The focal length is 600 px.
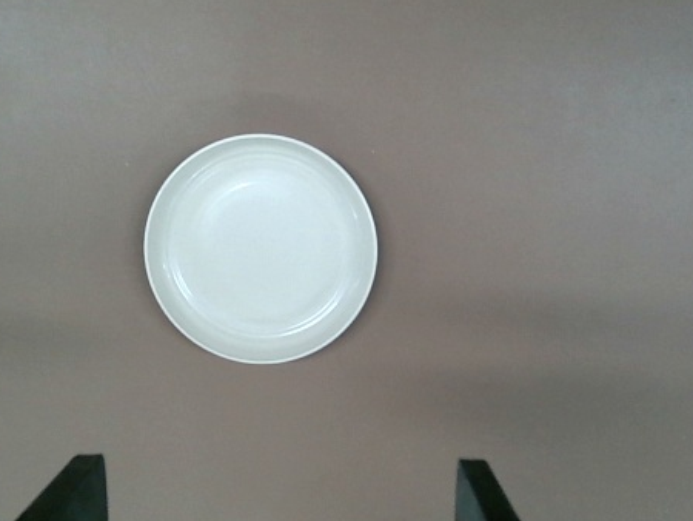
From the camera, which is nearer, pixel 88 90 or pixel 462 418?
pixel 88 90

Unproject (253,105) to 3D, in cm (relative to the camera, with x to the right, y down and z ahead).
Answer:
(-8.1, -13.4, 51.2)

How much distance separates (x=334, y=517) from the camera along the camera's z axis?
57.5 centimetres

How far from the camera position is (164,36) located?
499 mm

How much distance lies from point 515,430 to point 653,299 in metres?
0.175

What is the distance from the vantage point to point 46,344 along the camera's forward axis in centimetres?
53.8

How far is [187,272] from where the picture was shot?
20.64 inches

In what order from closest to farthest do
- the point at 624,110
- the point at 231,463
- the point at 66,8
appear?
the point at 66,8 < the point at 624,110 < the point at 231,463

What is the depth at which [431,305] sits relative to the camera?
54.6 centimetres

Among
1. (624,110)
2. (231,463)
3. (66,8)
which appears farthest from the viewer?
(231,463)

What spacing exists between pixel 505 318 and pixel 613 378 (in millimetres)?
119

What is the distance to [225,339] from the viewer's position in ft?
1.740

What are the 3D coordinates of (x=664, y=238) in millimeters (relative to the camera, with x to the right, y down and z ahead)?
(287, -20, 545)

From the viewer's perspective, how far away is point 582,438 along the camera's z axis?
571mm

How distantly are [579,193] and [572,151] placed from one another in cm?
3.8

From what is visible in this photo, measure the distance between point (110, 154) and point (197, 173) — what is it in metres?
0.082

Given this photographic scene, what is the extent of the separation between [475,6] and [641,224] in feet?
0.797

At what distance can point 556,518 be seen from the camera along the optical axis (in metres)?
0.582

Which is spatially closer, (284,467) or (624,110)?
(624,110)

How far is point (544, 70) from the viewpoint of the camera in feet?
1.700

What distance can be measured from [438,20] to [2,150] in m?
0.395

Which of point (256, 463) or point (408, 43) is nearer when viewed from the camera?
point (408, 43)

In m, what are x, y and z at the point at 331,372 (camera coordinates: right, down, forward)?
(-0.014, 0.103, 0.552)
